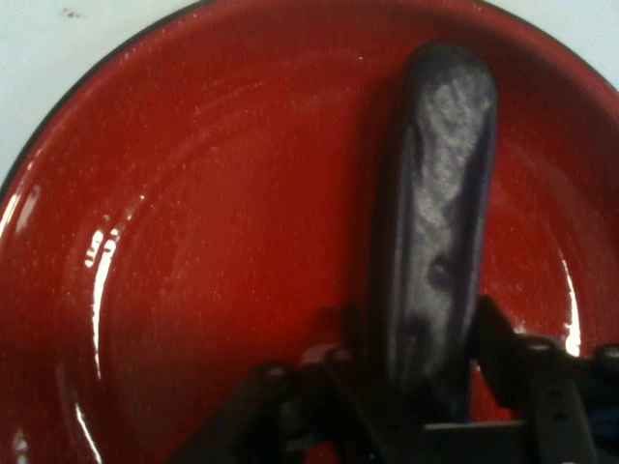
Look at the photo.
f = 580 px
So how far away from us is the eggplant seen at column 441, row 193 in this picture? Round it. 17 cm
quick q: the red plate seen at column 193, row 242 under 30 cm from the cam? Yes
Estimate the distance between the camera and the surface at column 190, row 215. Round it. 22 cm
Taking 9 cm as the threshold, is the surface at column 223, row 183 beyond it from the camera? Yes
